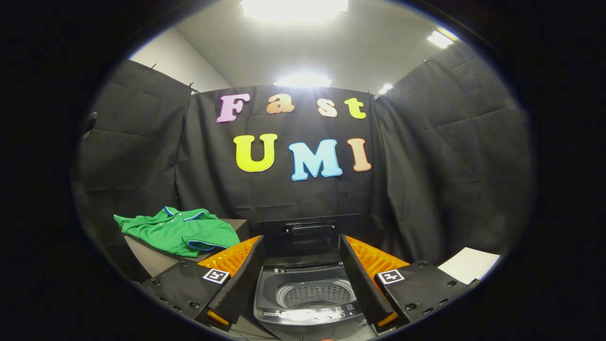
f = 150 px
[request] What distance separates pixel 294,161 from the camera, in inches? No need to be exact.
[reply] ~42 inches
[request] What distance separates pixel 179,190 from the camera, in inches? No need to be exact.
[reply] ~33 inches
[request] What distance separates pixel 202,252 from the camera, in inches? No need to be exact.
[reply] ~9 inches
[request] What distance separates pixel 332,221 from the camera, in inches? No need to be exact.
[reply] ~19 inches
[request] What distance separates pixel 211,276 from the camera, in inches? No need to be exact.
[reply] ~2 inches
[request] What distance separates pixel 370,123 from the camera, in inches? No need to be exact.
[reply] ~48 inches
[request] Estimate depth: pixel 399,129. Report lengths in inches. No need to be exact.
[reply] ~40 inches
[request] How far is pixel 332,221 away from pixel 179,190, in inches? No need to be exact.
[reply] ~42 inches
